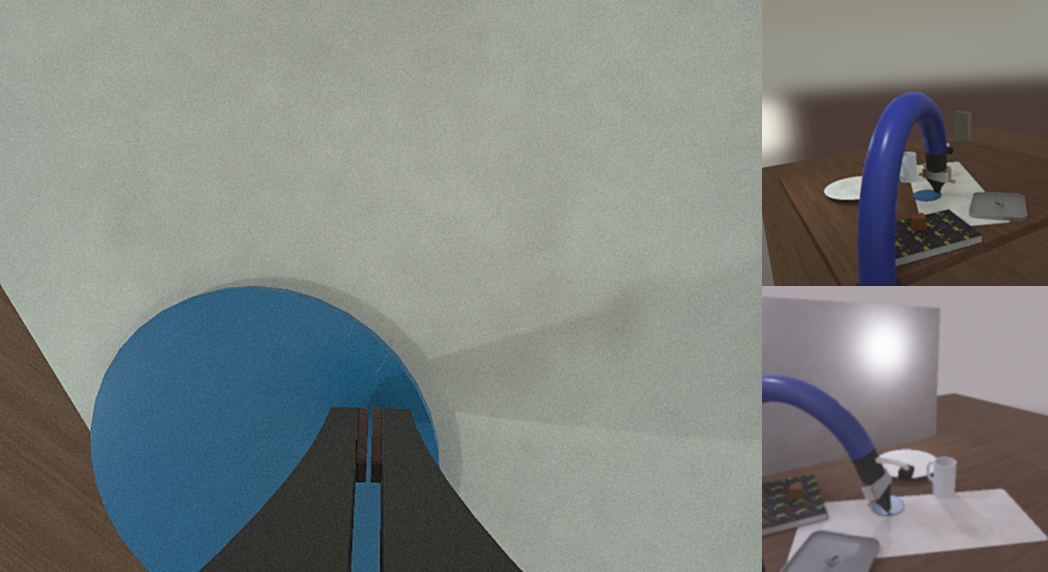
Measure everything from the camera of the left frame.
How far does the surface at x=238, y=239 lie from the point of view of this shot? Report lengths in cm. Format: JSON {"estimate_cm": 13.3}
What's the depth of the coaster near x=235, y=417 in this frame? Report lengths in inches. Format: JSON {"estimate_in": 5.4}
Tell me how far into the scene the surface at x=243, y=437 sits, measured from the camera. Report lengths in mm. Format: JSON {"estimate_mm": 138}
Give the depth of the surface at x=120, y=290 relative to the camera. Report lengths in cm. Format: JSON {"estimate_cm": 14.0}
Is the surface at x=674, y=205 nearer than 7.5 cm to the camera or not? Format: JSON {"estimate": false}
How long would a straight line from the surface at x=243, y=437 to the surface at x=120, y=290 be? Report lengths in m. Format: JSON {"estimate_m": 0.051}
